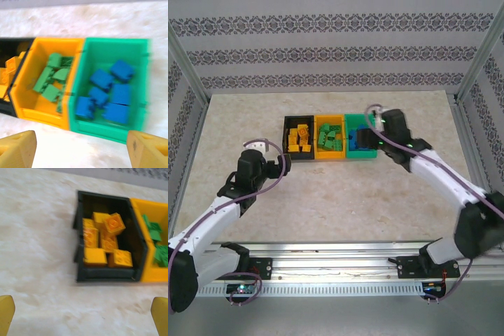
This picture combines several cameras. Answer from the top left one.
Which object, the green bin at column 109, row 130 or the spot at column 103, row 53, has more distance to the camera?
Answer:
The spot at column 103, row 53 is further away.
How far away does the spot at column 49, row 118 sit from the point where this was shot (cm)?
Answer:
It's roughly 26.4 cm from the lens.
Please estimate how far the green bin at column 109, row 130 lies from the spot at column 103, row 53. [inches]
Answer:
About 6.2 in.
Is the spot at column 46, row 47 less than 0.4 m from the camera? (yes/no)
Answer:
yes
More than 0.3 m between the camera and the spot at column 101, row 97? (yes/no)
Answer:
no
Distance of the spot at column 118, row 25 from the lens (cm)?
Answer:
Maybe 37.6 cm.
